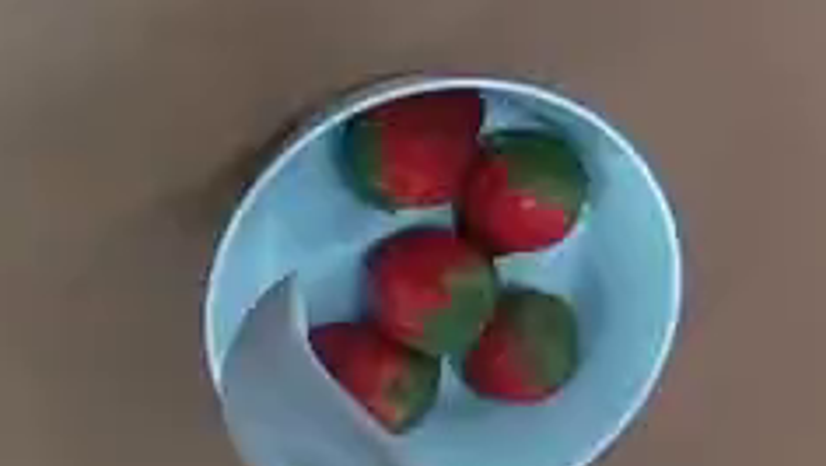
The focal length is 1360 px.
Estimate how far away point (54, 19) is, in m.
0.332
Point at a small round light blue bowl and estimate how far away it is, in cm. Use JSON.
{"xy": [484, 453], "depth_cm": 36.5}
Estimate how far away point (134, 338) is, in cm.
36.1
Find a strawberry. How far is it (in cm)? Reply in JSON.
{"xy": [407, 152], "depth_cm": 33.1}
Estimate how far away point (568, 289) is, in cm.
37.8
